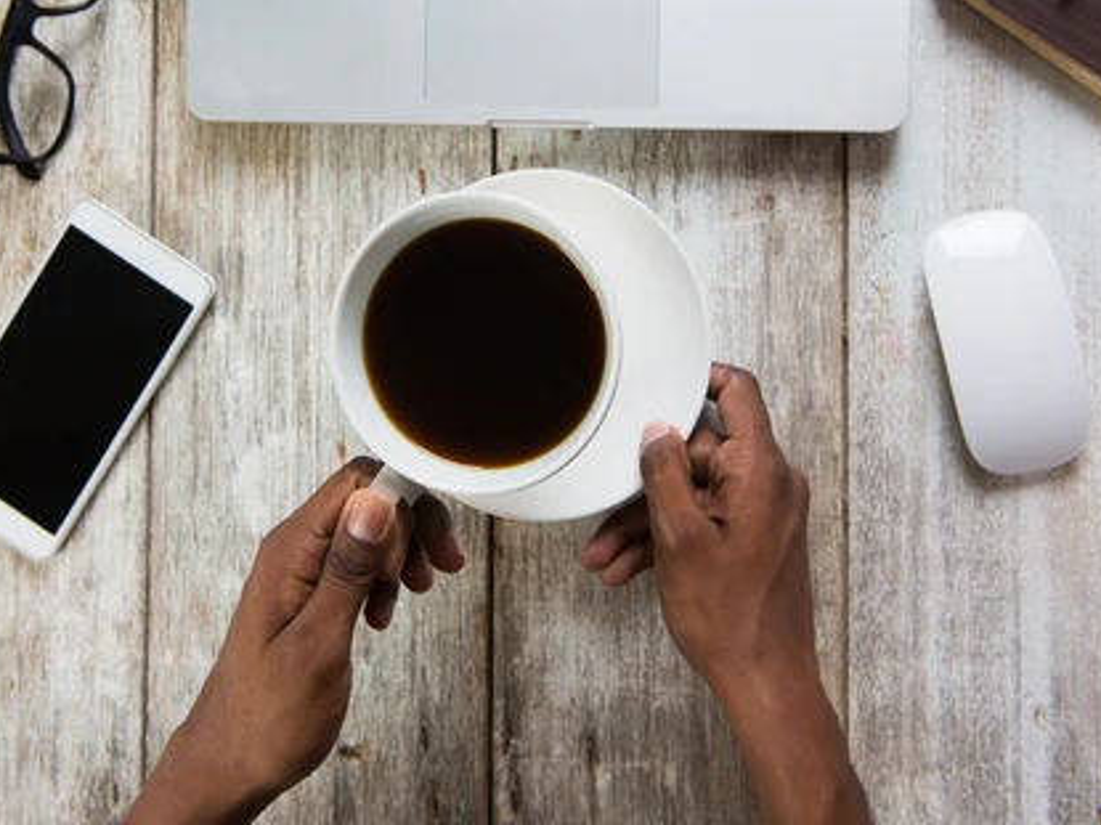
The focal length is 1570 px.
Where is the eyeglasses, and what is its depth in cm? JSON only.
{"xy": [19, 38], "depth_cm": 70.0}
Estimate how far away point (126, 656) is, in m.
0.710
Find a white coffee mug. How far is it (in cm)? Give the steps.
Position in the image: (362, 391)
Edge pixels: (449, 494), (457, 192)
Apparent span = sqrt((457 - 449)**2 + (494 - 192)**2) = 302 px
True span ~ 10.9 cm
Distance = focal length * true span / apparent span = 1570 * 10.9 / 302 = 56.7 cm
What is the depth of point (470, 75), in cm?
67.1
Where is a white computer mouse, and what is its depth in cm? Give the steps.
Position in the image: (1009, 343)
Edge pixels: (977, 213), (1041, 470)
Apparent span = sqrt((1041 - 977)**2 + (470 - 213)**2) = 265 px
True span ~ 11.3 cm
Distance = focal length * true span / apparent span = 1570 * 11.3 / 265 = 66.9 cm
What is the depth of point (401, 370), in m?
0.588
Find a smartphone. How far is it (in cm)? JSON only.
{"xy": [67, 380], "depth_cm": 70.2}
